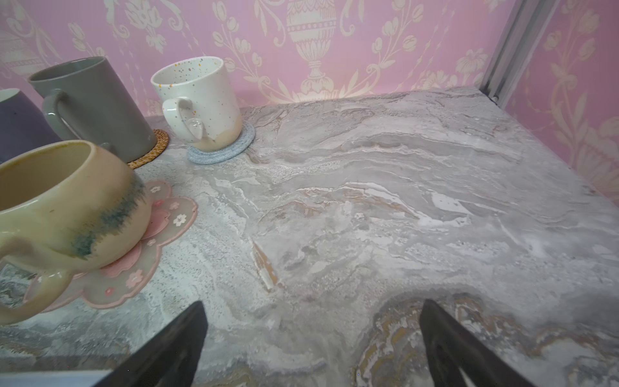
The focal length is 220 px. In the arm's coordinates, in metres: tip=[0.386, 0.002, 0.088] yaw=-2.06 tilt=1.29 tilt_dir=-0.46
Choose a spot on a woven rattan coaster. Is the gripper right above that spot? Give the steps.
Woven rattan coaster: at (152, 152)
Going straight down, the gripper lands at: (321, 358)
Error right in the image ≈ -0.254 m
Error up in the image ≈ 0.252 m
Image right, in the arm's axes = (cos(yaw), sin(yaw)) = (cos(-2.06), sin(-2.06)) = (-0.470, -0.883)
Image up, in the arm's axes = (-sin(yaw), cos(yaw)) = (0.883, -0.470)
Move = error right * image right + error up * image up = -0.254 * (-0.470, -0.883) + 0.252 * (0.883, -0.470) = (0.342, 0.106) m
Goal = tip + move = (0.386, 0.002) + (0.342, 0.106) = (0.728, 0.108) m
Distance to move = sqrt(0.342^2 + 0.106^2) = 0.358 m
Lined up (within 0.02 m)? 0.358 >= 0.02, so no
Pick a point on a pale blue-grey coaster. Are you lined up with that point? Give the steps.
Pale blue-grey coaster: at (231, 149)
Going straight down, the gripper lands at: (321, 358)
Error right in the image ≈ -0.119 m
Error up in the image ≈ 0.235 m
Image right, in the arm's axes = (cos(yaw), sin(yaw)) = (cos(-2.06), sin(-2.06)) = (-0.470, -0.883)
Image up, in the arm's axes = (-sin(yaw), cos(yaw)) = (0.883, -0.470)
Move = error right * image right + error up * image up = -0.119 * (-0.470, -0.883) + 0.235 * (0.883, -0.470) = (0.263, -0.005) m
Goal = tip + move = (0.386, 0.002) + (0.263, -0.005) = (0.649, -0.003) m
Distance to move = sqrt(0.263^2 + (-0.005)^2) = 0.263 m
Lined up (within 0.02 m)? 0.263 >= 0.02, so no
